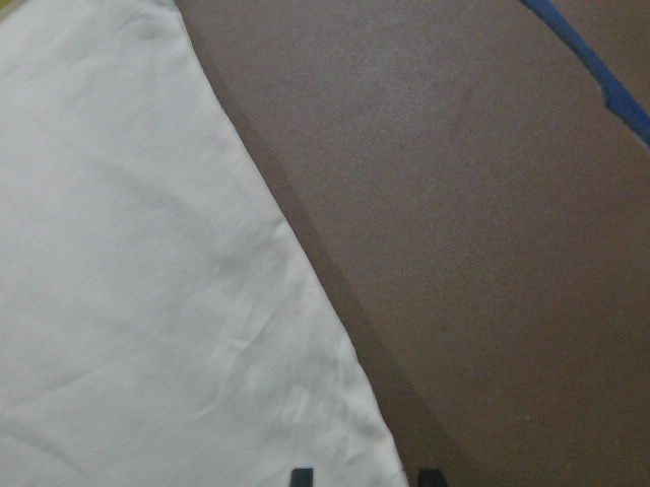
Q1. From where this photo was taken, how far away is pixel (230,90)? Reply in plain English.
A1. That's 9 inches.

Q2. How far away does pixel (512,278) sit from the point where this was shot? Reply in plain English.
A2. Close to 7 inches.

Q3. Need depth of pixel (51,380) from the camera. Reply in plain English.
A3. The camera is 8 inches from pixel (51,380).

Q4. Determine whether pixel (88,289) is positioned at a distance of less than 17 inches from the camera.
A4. yes

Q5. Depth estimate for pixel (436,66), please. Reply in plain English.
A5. Approximately 8 inches.

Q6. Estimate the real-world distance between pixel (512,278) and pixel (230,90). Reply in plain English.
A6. It comes to 6 inches.

